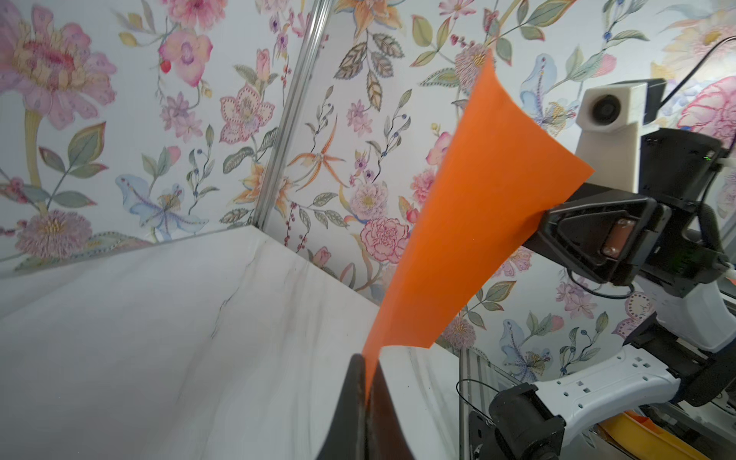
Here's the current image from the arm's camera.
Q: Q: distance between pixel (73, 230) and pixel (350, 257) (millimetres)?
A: 596 mm
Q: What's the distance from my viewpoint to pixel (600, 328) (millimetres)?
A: 605 mm
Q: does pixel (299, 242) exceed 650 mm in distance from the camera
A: yes
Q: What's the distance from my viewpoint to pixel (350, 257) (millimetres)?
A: 804 mm
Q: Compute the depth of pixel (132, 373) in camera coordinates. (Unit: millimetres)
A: 337 mm
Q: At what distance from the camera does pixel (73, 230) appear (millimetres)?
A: 465 mm
